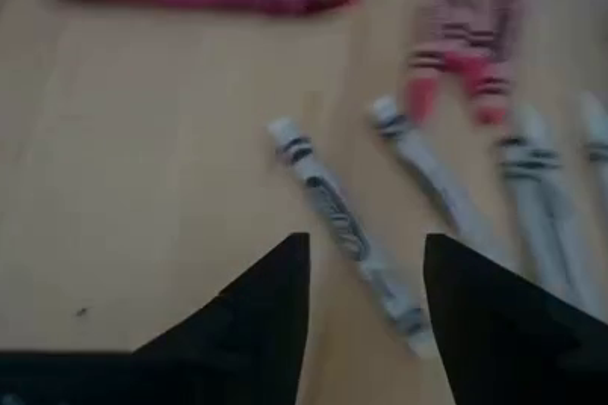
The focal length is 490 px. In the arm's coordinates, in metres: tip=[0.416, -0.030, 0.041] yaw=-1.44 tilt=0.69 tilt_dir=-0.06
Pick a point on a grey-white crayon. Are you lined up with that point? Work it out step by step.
Grey-white crayon: pixel (365, 251)
Spot straight below the gripper: (340, 278)
Error right in the image ≈ 0.007 m
Error up in the image ≈ 0.007 m
Image right, in the arm's axes = (cos(yaw), sin(yaw)) = (cos(-1.44), sin(-1.44)) = (0.130, -0.991)
Image up, in the arm's axes = (-sin(yaw), cos(yaw)) = (0.991, 0.130)
Move = error right × image right + error up × image up = 0.007 × (0.130, -0.991) + 0.007 × (0.991, 0.130) = (0.008, -0.006) m
New position = tip + move = (0.416, -0.030) + (0.008, -0.006) = (0.424, -0.036) m
Distance to move = √(0.008² + (-0.006)²) = 0.010 m
Lined up (within 0.02 m)? 0.010 < 0.02, so yes
